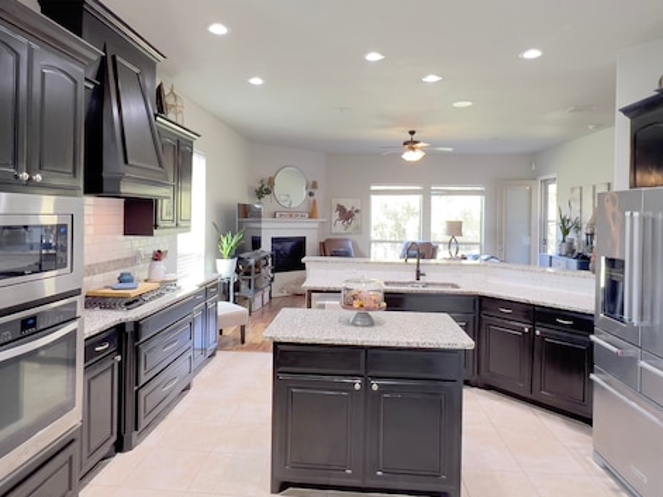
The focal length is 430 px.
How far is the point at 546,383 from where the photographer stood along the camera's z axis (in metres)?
3.57

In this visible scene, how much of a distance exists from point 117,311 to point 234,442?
1.21 meters

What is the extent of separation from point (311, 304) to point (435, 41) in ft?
8.61

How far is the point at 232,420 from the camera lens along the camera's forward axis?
11.2ft

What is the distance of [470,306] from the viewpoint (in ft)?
13.2

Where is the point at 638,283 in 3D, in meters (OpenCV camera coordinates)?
(1.71, 0.19, 2.47)

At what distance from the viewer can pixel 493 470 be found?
9.28 feet

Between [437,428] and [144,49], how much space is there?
324cm

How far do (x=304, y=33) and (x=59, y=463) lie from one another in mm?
2954

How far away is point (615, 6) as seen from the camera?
259 centimetres

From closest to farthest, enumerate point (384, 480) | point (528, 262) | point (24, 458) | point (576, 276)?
point (24, 458)
point (384, 480)
point (576, 276)
point (528, 262)

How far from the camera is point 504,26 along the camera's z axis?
287cm

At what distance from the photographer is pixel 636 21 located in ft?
9.18

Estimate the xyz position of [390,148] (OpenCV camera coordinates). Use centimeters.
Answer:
(114, -196, 824)

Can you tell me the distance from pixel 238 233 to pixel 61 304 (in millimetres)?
4711

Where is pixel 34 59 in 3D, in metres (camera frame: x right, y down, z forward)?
(-1.31, -0.83, 1.80)

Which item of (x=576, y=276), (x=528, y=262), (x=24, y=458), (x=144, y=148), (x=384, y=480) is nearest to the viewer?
(x=24, y=458)

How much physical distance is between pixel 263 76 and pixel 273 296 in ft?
16.0

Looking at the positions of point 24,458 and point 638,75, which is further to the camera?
point 638,75

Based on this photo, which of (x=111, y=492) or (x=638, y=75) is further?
(x=638, y=75)

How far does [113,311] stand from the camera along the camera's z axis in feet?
9.47

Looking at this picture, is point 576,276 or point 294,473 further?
point 576,276

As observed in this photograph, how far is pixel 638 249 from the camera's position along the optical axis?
8.09ft
